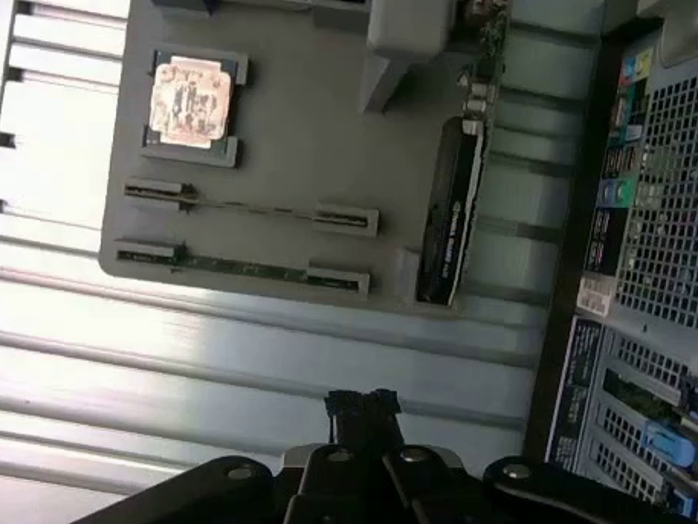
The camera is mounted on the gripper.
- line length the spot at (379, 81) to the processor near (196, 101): 116 mm
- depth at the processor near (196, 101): 331 mm
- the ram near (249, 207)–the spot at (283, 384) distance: 110 mm
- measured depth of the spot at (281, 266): 355 mm
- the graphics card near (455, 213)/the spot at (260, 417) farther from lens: The spot at (260, 417)
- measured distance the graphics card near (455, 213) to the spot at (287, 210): 106 mm
